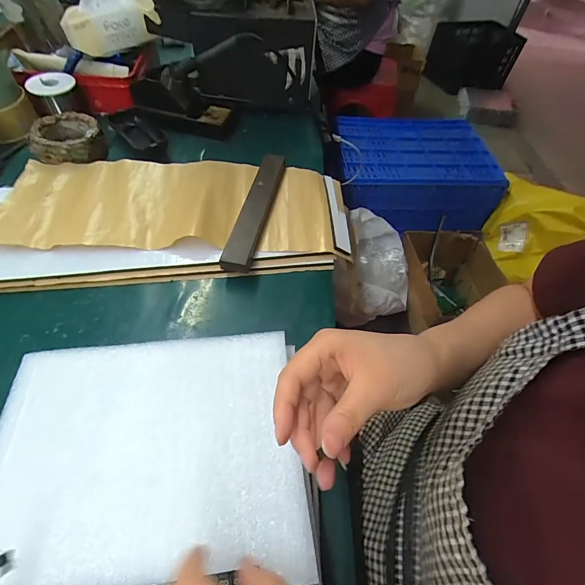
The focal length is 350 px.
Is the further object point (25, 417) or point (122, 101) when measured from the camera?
point (122, 101)

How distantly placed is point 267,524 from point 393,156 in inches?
44.07

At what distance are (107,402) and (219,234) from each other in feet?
0.70

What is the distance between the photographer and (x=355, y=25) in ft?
3.57

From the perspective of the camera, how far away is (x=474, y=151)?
45.00 inches

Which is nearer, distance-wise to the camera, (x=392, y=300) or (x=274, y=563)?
(x=274, y=563)

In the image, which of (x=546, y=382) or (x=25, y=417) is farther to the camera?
(x=25, y=417)

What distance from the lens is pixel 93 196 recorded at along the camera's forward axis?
0.43 m

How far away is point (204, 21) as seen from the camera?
0.49 meters

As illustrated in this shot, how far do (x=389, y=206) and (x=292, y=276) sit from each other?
787 mm

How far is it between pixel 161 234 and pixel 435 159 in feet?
3.38

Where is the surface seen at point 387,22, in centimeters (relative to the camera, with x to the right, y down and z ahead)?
(31.2, -88.6, 114.0)

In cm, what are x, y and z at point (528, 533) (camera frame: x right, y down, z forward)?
(11.0, 11.2, 16.1)

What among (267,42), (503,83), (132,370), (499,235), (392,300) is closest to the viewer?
(132,370)

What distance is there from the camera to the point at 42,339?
33.3cm

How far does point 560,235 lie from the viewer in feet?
3.33

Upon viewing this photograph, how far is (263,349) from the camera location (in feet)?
0.97

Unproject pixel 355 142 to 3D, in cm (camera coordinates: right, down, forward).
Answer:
(20.3, -48.1, 111.4)

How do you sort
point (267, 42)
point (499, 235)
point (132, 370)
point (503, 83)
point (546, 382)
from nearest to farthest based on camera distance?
point (546, 382) → point (132, 370) → point (267, 42) → point (499, 235) → point (503, 83)

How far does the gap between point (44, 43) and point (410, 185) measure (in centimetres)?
89.8

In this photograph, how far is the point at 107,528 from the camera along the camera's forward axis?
0.21 metres

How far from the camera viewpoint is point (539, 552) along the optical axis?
155mm

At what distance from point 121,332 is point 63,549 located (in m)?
0.18
